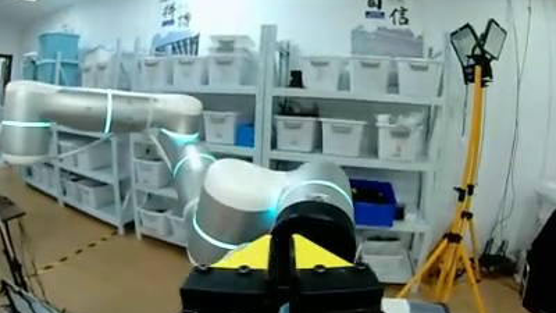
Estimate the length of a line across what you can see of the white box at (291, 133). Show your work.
Real span ≈ 26.6 cm
Endpoints: (277, 132), (317, 135)
Span in the image = √((317 − 277)² + (135 − 132)²) = 40 px
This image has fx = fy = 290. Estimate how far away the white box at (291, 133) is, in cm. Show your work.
Depth = focal length × real span ÷ span in the image = 290 × 26.6 ÷ 40 = 192.8 cm
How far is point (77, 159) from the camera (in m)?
2.513
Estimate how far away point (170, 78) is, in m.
2.192
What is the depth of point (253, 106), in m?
2.440
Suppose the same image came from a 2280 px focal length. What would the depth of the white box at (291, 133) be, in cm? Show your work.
Depth = focal length × real span ÷ span in the image = 2280 × 26.6 ÷ 40 = 1516.2 cm
